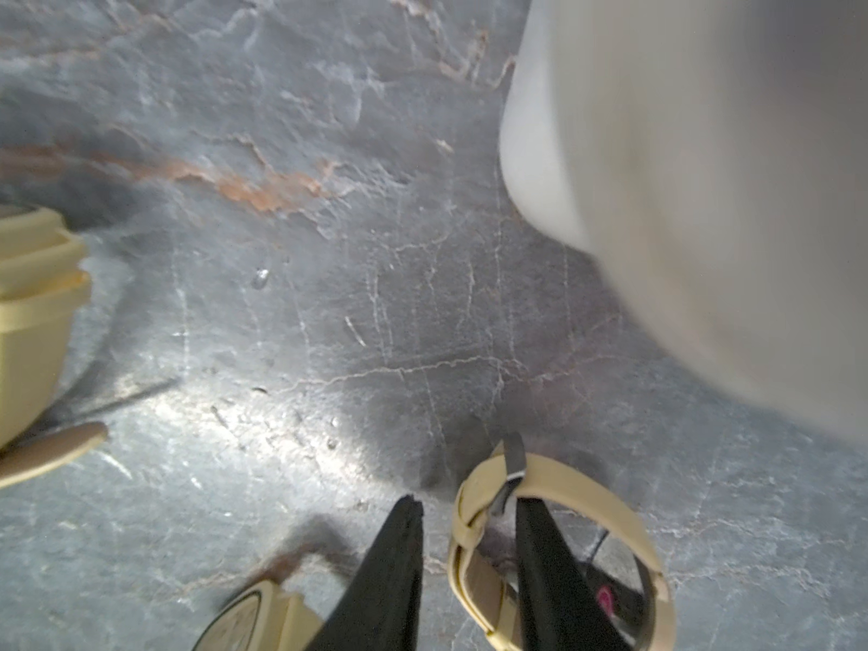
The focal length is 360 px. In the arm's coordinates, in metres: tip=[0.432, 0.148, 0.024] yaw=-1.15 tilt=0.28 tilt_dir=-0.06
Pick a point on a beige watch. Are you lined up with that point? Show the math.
Beige watch: at (37, 286)
Going straight down, the gripper lands at: (468, 522)
Offset right in the picture: about -0.082 m
Offset up in the picture: about 0.060 m
Picture right, in the arm's axes = (cos(yaw), sin(yaw)) = (cos(-1.15), sin(-1.15)) = (0.408, -0.913)
Picture up, in the arm's axes = (-sin(yaw), cos(yaw)) = (0.913, 0.408)
Move = offset right * picture right + offset up * picture up = -0.082 * (0.408, -0.913) + 0.060 * (0.913, 0.408) = (0.021, 0.099) m
New position = tip + move = (0.432, 0.148) + (0.021, 0.099) = (0.453, 0.247) m
Distance to move = sqrt(0.021^2 + 0.099^2) = 0.101 m
Lined up (within 0.02 m)? 0.101 >= 0.02, so no
